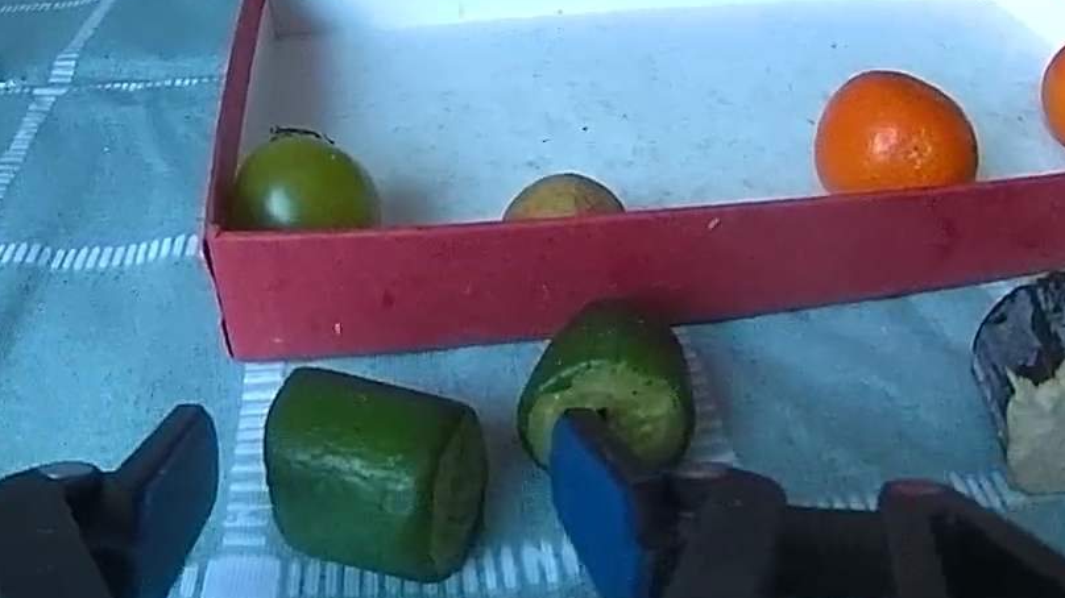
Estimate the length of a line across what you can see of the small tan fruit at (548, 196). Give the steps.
True size ≈ 2.1 cm
Opposite edges: (513, 199), (610, 192)
Size in the image = √((610 − 513)² + (199 − 192)²) = 97 px
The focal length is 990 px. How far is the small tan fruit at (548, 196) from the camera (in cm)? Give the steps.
Distance = focal length × true size ÷ size in the image = 990 × 2.1 ÷ 97 = 21.4 cm
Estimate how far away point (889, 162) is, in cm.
20.7
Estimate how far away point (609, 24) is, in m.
0.34
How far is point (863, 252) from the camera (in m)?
0.19
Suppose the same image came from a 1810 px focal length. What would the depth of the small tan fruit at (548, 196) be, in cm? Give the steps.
Distance = focal length × true size ÷ size in the image = 1810 × 2.1 ÷ 97 = 39.2 cm
